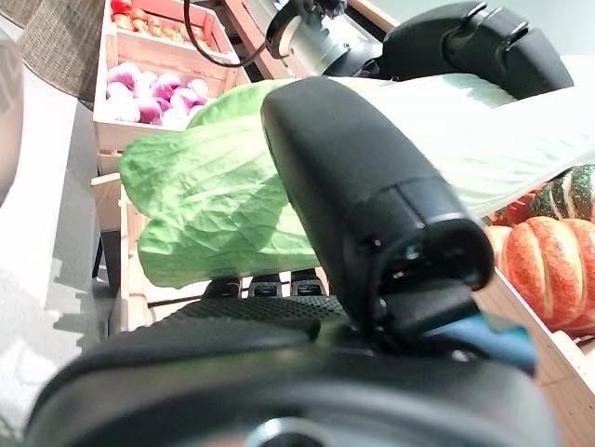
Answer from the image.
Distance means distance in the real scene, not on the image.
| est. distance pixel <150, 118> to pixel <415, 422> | 76 cm |
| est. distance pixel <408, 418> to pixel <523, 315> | 35 cm |
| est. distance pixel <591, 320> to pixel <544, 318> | 5 cm |
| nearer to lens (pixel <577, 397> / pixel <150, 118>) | pixel <577, 397> |
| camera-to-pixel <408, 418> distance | 4 cm |
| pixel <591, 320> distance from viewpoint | 32 cm |
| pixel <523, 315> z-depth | 30 cm |
